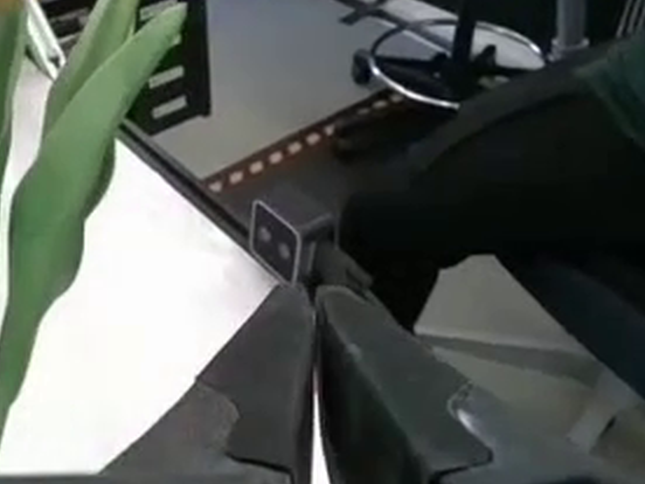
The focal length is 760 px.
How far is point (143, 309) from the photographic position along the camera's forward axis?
0.445 m

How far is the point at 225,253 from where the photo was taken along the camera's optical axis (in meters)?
0.485

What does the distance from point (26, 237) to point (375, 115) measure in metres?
2.017

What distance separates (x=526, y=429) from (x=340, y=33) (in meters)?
2.514

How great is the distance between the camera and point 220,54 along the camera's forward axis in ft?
7.736

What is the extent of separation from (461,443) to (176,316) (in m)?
0.392

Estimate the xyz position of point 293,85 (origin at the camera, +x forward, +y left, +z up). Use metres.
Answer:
(2.236, 0.091, 0.467)

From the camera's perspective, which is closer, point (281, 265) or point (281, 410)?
point (281, 410)

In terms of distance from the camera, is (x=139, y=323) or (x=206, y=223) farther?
(x=206, y=223)

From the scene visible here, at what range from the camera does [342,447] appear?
0.288 feet

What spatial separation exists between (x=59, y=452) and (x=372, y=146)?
1709 millimetres

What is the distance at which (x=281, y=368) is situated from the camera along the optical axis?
7.9cm

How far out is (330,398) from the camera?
91 millimetres

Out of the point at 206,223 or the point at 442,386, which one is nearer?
the point at 442,386

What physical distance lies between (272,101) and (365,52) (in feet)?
1.086

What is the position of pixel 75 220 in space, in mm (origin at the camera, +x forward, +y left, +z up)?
(166, 56, 5)

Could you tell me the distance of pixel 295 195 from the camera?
45.1cm

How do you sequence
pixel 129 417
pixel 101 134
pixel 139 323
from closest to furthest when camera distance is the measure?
pixel 101 134
pixel 129 417
pixel 139 323

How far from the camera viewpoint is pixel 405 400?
7.3cm

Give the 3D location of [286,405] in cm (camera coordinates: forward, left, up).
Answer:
(7.1, 0.4, -1.5)

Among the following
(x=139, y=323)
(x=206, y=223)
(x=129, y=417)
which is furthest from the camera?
(x=206, y=223)

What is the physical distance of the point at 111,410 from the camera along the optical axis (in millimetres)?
393
